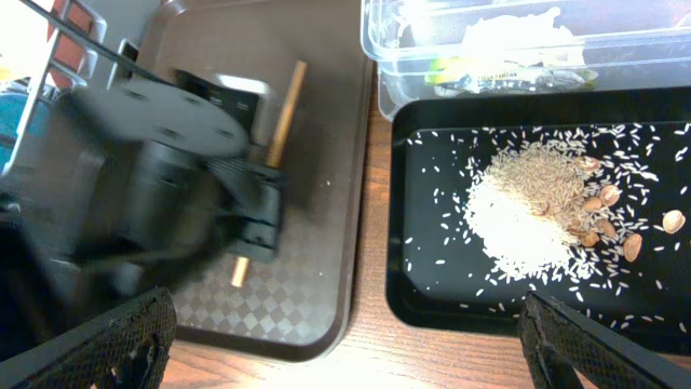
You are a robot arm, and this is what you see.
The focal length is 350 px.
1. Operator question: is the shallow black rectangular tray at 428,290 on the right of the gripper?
Yes.
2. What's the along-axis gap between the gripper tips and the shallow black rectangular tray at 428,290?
Estimated 16.5 cm.
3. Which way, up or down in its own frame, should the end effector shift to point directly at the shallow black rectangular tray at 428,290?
It's down.
